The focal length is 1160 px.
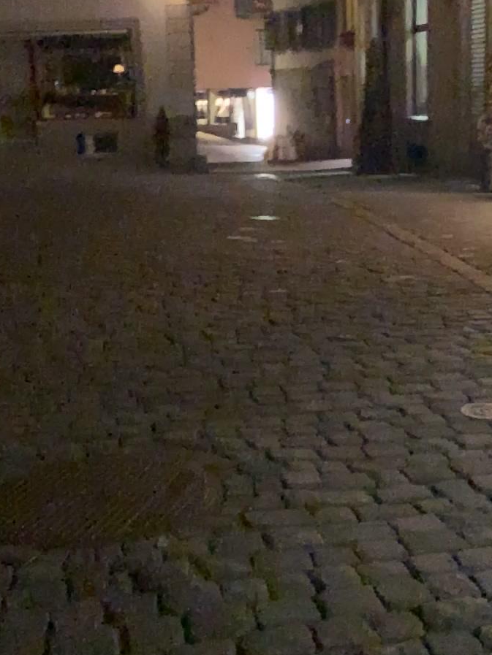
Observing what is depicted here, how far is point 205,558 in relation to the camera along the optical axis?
10.3 feet

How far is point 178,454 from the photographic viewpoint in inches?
154

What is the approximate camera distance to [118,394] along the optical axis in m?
4.57

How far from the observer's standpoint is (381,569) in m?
3.04

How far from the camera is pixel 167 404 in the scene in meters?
4.43

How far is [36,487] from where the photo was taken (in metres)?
3.65

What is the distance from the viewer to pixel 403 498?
11.5 ft
